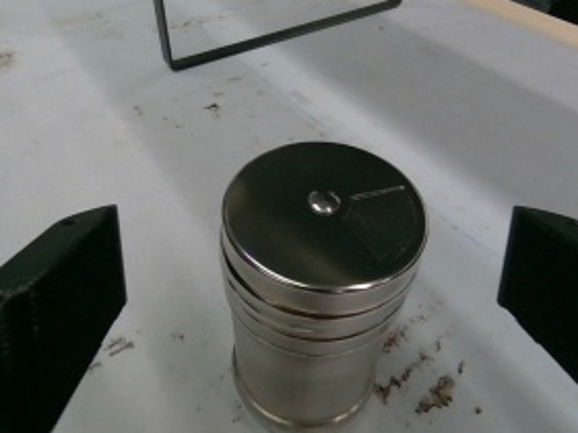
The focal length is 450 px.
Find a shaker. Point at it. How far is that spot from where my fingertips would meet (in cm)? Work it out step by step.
Where the fingertips would meet: pixel (305, 226), depth ≈ 11.2 cm
Shaker: pixel (325, 285), depth ≈ 7.5 cm
Ahead = object depth − fingertip depth = 7.5 − 11.2 = -3.7 cm
Right of the fingertips ≈ 0.0 cm
Down from the fingertips ≈ 0.8 cm
Total distance = √(ahead² + right² + down²) = √((-3.7)² + 0.0² + 0.8²) = 3.8 cm
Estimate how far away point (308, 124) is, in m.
0.242
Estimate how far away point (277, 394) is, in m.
0.109
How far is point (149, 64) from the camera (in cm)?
28.7
